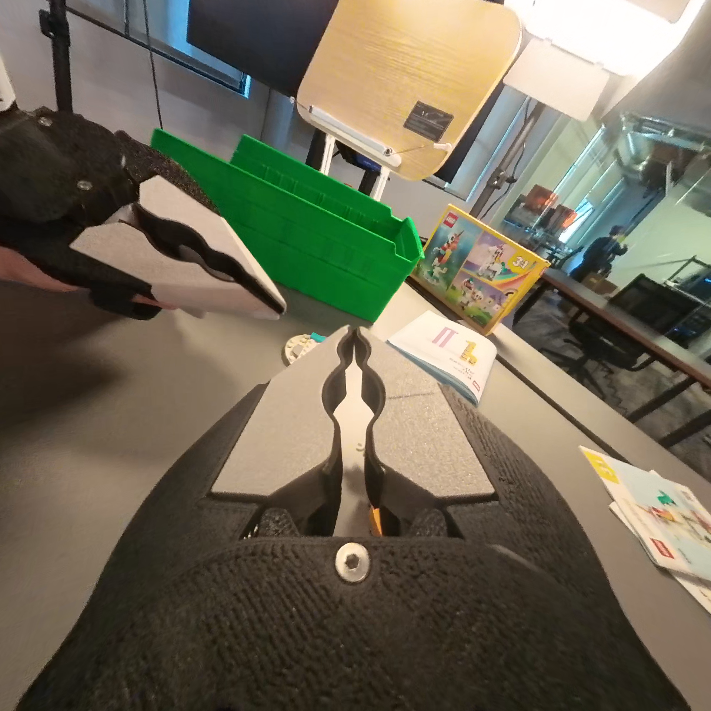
**Question:** Estimate the distance between the camera and the yellow toy box at (481, 269). Use cm.
**Answer:** 50.0

**Question:** Tell me: the white booklet at (442, 354) or the surface at (540, 367), which is nearer the camera?
**Answer:** white booklet at (442, 354)

**Question:** In this image, which is closer: the surface at (402, 199) or the green plastic bin at (307, 246)?
**Answer:** green plastic bin at (307, 246)

**Question:** In this image, which is closer: the surface at (688, 637) or the surface at (0, 202)?
**Answer:** surface at (0, 202)

**Question:** Would the surface at (335, 386) be farther from the viewpoint than the surface at (534, 135)?
**Answer:** no

**Question:** What is the distance between the camera and the surface at (553, 152), in cm?
**Answer:** 455.4

**Question:** Between the white booklet at (442, 354) and the yellow toy box at (481, 269), how far is it, in cm?
**Answer:** 21.8

